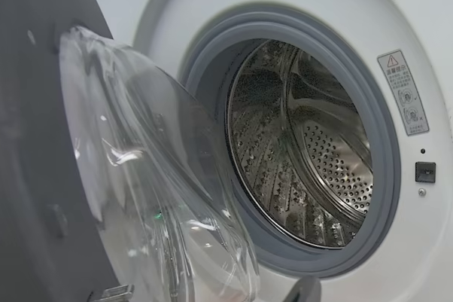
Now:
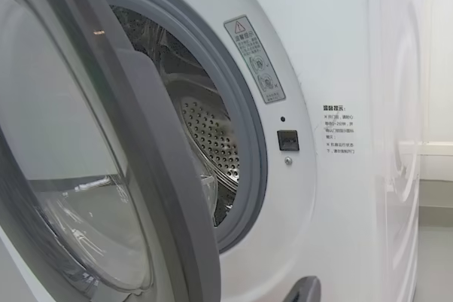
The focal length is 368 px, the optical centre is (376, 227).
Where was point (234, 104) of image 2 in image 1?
[375, 135]
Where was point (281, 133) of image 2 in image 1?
[419, 165]
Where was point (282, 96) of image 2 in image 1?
[426, 128]
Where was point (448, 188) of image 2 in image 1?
out of view
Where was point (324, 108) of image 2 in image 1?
out of view
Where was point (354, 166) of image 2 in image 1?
out of view
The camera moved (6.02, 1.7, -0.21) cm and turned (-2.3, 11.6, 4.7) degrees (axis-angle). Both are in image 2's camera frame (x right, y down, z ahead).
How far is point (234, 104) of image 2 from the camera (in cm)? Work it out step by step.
Match in image 1: (375, 135)
Lens distortion: small
Corrected for the turn = (375, 135) rotated by (2.3, -11.6, -4.7) degrees = (291, 120)
Shift in x = 291 − 234 = 57 px
Pixels from centre = 291 − 376 = -85 px
Depth = (focal length × move right − pixels from centre × move ahead) ÷ shift = (368 × 6.02 − (-85) × (-0.21)) ÷ 57 = (2215.36 − 17.85) ÷ 57 = 2197.51 ÷ 57 = 38.6 cm
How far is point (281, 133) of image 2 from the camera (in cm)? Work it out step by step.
Match in image 1: (419, 165)
Lens distortion: small
Corrected for the turn = (419, 165) rotated by (2.3, -11.6, -4.7) degrees = (338, 150)
Shift in x = 338 − 281 = 57 px
Pixels from centre = 338 − 376 = -38 px
Depth = (focal length × move right − pixels from centre × move ahead) ÷ shift = (368 × 6.02 − (-38) × (-0.21)) ÷ 57 = (2215.36 − 7.98) ÷ 57 = 2207.38 ÷ 57 = 38.7 cm
